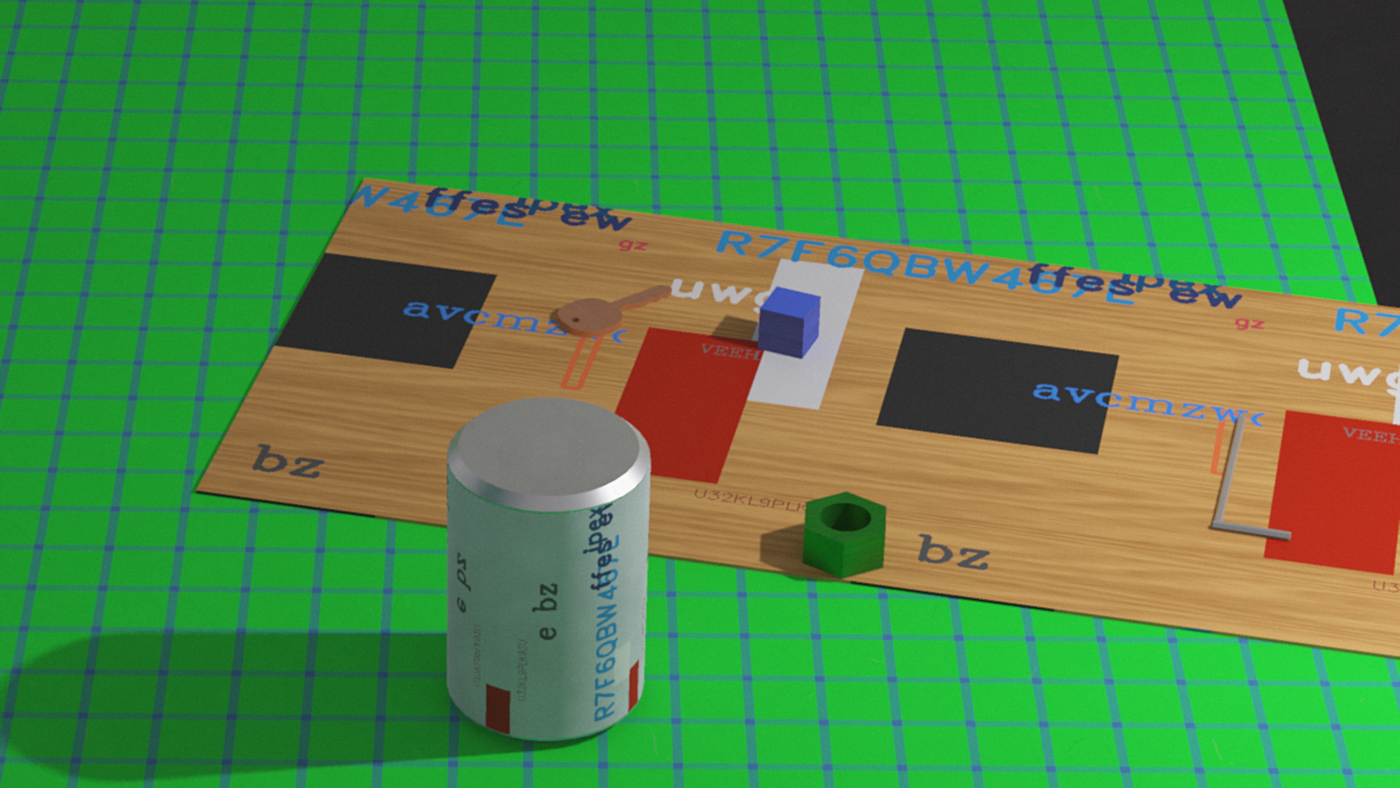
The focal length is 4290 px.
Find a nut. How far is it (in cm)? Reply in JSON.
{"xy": [844, 535], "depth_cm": 168.2}
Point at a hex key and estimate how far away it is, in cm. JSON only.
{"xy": [1226, 491], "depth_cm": 174.2}
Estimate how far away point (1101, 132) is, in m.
2.006
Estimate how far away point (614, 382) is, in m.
1.804
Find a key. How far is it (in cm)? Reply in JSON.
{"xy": [604, 312], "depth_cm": 184.5}
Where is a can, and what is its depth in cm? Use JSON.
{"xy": [547, 569], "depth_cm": 154.6}
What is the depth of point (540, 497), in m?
1.534
